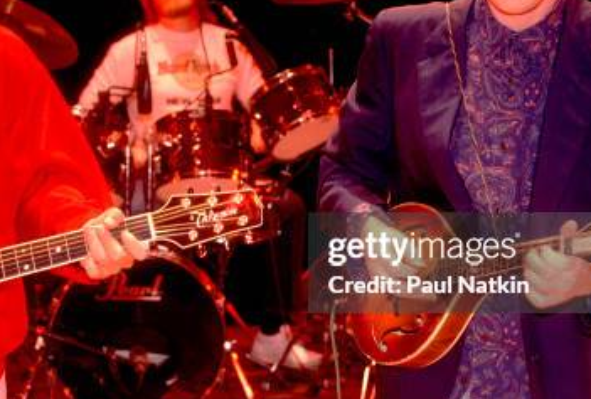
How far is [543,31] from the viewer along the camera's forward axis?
267 centimetres

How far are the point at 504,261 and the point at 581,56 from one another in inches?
19.1

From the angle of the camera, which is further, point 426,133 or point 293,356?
point 293,356

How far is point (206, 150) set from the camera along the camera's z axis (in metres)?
6.00

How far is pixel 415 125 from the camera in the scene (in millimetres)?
2663

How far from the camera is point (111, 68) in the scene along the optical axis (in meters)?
7.35

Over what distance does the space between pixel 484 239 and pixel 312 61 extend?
6.36 meters

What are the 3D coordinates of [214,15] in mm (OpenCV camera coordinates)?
(-552, -1258, 7866)

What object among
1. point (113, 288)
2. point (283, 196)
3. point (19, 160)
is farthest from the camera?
point (283, 196)

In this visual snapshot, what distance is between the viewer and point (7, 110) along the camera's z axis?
3063mm

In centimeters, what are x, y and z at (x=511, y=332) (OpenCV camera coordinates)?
(47, 29, 260)

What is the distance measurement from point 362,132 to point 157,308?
319cm

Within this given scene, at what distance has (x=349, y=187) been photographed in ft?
9.07

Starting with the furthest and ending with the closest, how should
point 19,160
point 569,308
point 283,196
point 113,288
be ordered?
1. point 283,196
2. point 113,288
3. point 19,160
4. point 569,308

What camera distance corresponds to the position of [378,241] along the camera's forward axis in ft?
8.69

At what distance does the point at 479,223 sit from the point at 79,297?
3531 millimetres

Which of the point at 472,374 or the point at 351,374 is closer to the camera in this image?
the point at 472,374

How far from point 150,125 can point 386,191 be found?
4.19m

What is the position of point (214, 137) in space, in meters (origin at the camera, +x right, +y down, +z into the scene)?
(-0.42, -0.33, 6.07)

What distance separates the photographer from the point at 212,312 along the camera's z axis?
575 centimetres

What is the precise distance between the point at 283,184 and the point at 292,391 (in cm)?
122

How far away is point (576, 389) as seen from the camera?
2493mm

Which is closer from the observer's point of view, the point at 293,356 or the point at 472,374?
the point at 472,374
